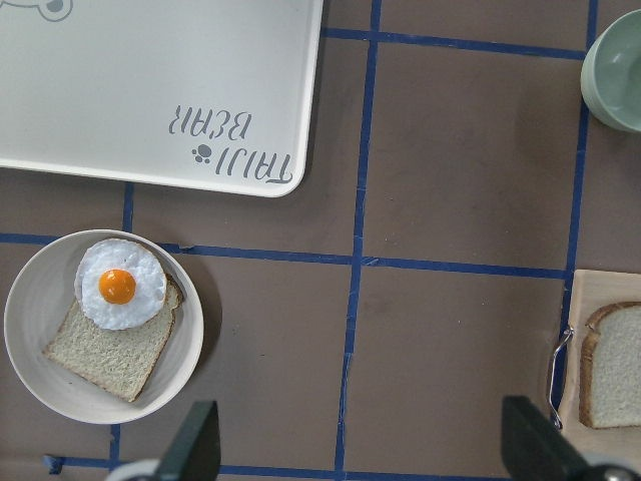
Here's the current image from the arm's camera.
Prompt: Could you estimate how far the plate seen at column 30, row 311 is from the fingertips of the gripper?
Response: Around 443 millimeters to the plate seen at column 30, row 311.

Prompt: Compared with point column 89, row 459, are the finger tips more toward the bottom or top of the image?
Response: The finger tips are closer to the top edge than point column 89, row 459.

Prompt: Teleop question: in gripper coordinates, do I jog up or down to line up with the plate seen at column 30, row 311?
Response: You'd move down.

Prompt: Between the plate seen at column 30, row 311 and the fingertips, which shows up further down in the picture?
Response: The fingertips are further down in the picture.

